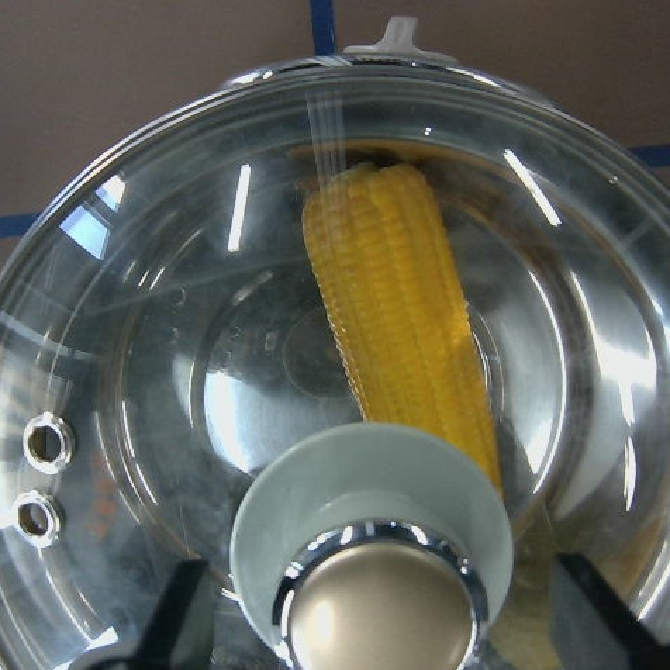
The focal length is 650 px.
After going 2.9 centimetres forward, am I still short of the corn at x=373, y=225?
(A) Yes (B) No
A
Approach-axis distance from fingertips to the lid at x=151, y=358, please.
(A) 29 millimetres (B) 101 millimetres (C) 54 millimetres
B
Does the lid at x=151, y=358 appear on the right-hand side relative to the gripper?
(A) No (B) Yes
A
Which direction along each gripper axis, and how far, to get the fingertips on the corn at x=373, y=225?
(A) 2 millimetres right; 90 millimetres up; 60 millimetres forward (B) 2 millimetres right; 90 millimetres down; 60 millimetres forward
A
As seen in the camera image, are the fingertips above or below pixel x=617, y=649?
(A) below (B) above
B
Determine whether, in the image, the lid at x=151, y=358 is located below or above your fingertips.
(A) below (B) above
B
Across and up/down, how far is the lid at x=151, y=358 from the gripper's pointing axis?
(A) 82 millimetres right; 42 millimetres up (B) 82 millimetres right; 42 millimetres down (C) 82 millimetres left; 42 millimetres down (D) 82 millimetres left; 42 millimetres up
D
